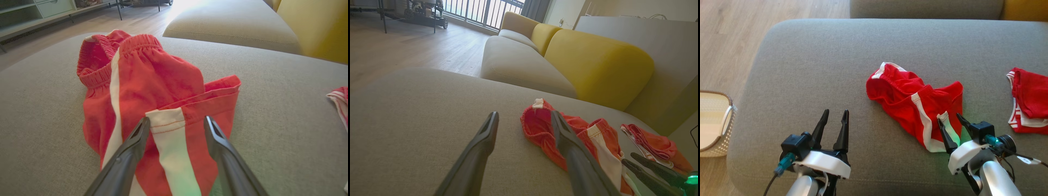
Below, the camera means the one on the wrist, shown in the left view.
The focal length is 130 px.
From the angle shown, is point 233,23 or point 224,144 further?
point 233,23

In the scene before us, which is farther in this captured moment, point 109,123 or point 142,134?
point 109,123

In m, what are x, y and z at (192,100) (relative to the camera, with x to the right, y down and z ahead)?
(0.016, -0.007, 0.120)

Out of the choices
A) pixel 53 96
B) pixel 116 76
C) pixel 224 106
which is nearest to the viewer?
pixel 116 76

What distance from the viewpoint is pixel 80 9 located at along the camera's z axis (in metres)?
1.775

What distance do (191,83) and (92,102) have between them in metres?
0.103

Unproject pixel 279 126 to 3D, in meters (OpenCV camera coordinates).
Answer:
(0.125, 0.021, 0.156)

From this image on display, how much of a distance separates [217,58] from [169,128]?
21.8 centimetres

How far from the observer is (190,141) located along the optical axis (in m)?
0.116

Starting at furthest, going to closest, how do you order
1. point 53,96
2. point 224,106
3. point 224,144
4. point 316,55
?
point 316,55, point 53,96, point 224,106, point 224,144

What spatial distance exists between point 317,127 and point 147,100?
201mm

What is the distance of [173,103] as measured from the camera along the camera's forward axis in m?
0.115

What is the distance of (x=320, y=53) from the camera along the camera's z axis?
423 mm

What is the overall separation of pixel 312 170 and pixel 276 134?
4.5 cm

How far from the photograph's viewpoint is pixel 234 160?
69 mm

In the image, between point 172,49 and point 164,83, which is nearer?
point 164,83

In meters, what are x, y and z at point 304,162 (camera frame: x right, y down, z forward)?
(0.132, 0.054, 0.129)

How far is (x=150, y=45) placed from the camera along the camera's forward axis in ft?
0.383

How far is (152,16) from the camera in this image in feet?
6.479

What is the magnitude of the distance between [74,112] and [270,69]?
328 millimetres

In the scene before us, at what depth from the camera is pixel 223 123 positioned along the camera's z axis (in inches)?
5.51

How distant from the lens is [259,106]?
0.177 metres

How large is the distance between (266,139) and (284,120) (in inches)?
1.60
